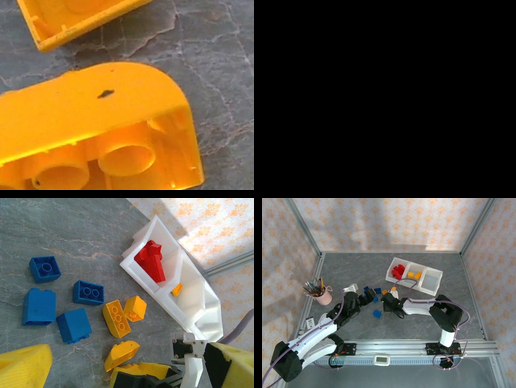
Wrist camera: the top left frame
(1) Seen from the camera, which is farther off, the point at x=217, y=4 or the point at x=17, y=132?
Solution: the point at x=217, y=4
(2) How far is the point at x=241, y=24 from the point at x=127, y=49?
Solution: 3.3 centimetres
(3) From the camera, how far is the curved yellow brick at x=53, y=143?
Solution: 7.3 centimetres
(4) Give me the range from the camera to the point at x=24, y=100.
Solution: 8.3 centimetres
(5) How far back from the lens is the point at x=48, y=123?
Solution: 7.6 centimetres
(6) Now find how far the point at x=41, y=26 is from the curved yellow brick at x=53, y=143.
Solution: 3.4 centimetres
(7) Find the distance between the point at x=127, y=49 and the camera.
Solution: 11.1 centimetres
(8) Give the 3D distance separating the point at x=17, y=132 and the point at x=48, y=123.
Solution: 0.7 centimetres
